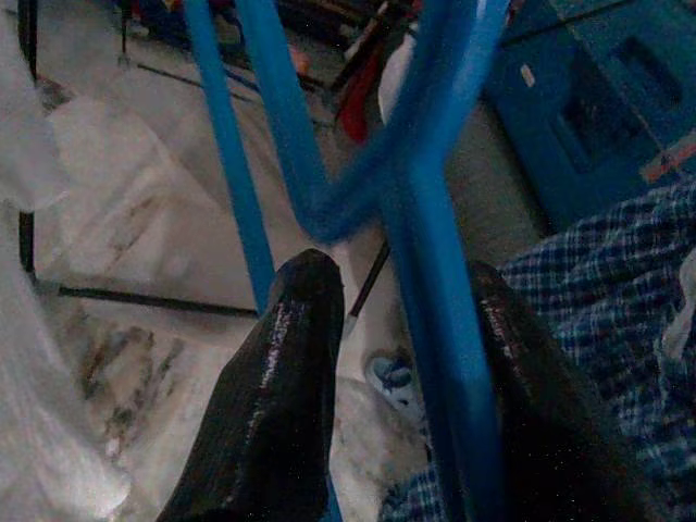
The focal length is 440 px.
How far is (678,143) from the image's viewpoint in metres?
0.484

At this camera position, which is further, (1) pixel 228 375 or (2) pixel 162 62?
(2) pixel 162 62

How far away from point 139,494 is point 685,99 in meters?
0.851

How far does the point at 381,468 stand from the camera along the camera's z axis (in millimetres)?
760

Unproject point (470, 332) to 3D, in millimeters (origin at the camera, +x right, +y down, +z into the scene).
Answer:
(18, 11, 64)

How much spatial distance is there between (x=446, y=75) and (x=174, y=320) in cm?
76.0

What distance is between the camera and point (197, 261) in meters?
0.814

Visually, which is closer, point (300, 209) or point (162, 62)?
point (300, 209)

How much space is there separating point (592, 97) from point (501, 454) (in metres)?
0.645

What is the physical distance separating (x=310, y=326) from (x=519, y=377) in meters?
0.032

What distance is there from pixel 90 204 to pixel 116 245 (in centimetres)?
9.3

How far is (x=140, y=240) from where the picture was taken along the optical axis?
790 millimetres

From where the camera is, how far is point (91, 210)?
0.775 meters

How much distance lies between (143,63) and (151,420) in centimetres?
80.4

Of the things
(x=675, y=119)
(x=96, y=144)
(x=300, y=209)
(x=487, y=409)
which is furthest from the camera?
(x=96, y=144)

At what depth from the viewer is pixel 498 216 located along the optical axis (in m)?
0.653

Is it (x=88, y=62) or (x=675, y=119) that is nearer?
(x=675, y=119)

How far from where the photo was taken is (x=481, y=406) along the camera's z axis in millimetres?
64

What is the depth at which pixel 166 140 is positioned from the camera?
92.4 centimetres

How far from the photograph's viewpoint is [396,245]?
6.9 cm

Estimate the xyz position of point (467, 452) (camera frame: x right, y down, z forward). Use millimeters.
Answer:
(17, 29, 64)

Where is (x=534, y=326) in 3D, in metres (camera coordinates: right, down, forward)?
(0.029, 0.011, 0.069)

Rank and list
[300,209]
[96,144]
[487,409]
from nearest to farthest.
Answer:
[487,409], [300,209], [96,144]
